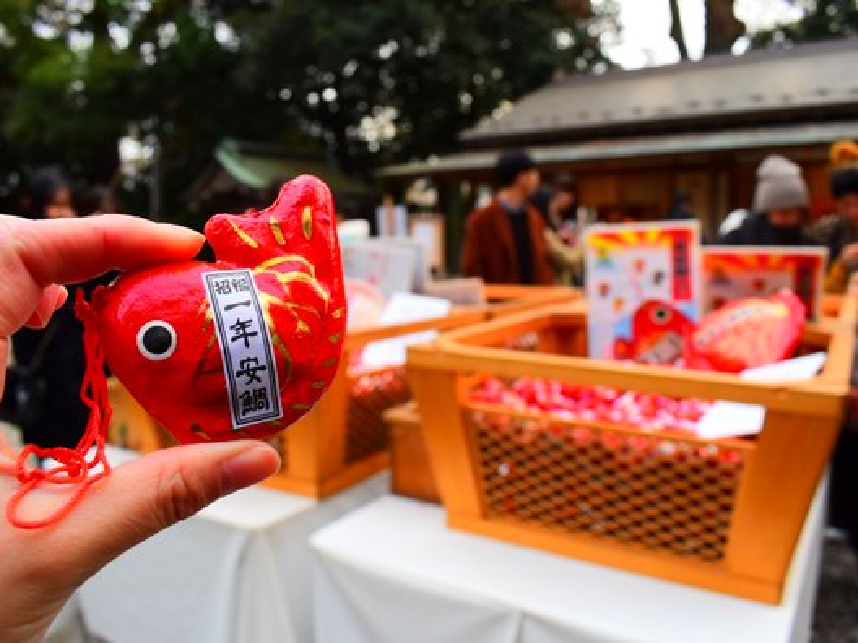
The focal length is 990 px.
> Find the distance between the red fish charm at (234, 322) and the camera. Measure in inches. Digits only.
10.8
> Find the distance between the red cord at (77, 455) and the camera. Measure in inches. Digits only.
10.6
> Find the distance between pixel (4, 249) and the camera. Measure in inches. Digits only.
10.7
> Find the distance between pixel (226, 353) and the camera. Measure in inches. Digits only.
10.7
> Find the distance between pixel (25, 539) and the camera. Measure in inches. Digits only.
10.4
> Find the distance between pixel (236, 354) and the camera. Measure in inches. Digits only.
10.8
